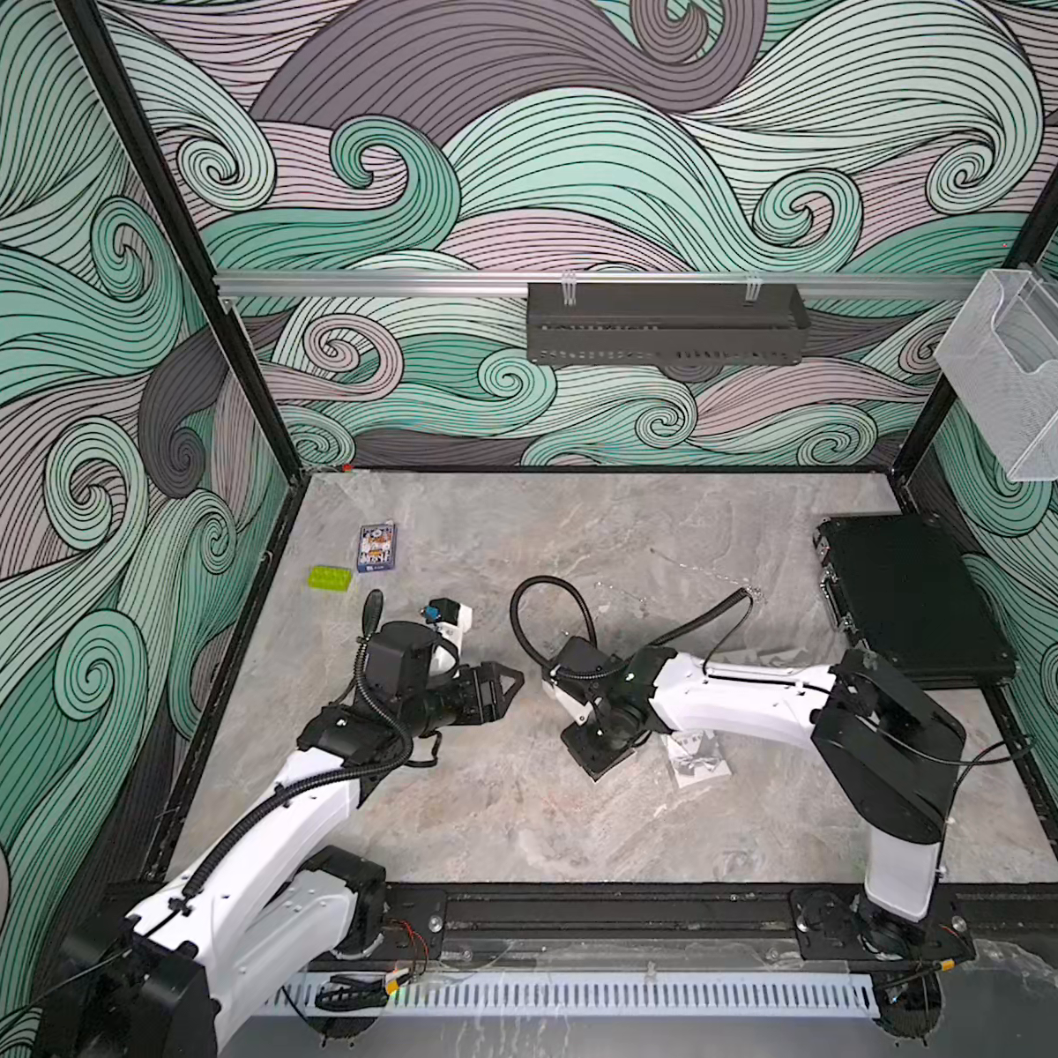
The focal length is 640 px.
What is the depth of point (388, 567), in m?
1.075
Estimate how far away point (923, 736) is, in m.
0.498
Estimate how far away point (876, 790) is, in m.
0.474
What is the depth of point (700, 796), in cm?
85.2
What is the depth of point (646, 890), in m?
0.780
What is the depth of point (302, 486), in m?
1.241
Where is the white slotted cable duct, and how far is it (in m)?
(752, 990), 0.714 m
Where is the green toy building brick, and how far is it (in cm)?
(335, 580), 105.5 cm
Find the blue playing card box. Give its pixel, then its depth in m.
(377, 542), 1.104 m
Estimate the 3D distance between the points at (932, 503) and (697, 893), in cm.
82.2
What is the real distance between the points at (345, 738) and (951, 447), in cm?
108.7
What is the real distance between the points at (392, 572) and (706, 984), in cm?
72.8
